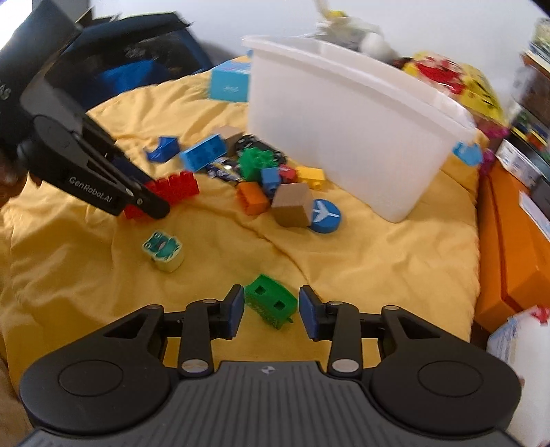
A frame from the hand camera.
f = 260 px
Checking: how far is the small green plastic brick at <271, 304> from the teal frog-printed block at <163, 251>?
About 9.0 cm.
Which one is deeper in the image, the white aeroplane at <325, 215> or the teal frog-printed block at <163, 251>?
The white aeroplane is the farther one.
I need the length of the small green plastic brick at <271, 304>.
Around 3.8 cm, longest side.
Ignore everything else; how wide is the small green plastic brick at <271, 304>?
2.6 cm, roughly.
